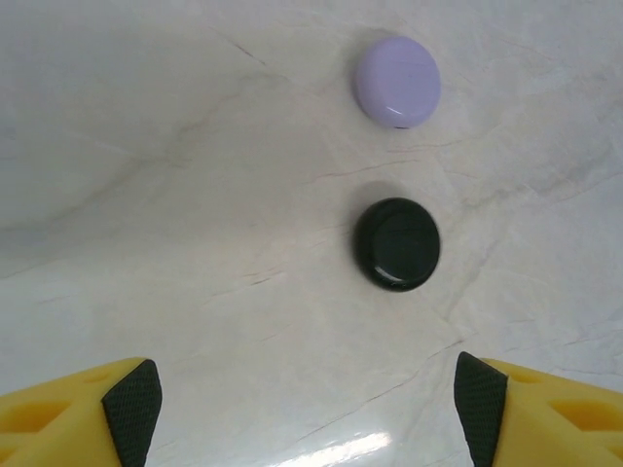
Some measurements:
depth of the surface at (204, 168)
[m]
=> It's roughly 0.180 m from the lens.
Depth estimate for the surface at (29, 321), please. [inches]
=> The surface at (29, 321) sits about 6.0 in away.
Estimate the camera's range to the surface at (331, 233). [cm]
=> Depth: 20.1 cm.
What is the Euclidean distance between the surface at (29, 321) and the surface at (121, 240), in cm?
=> Best guess: 4.6 cm.
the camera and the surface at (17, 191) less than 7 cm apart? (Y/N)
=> N
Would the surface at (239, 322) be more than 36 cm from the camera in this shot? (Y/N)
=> N
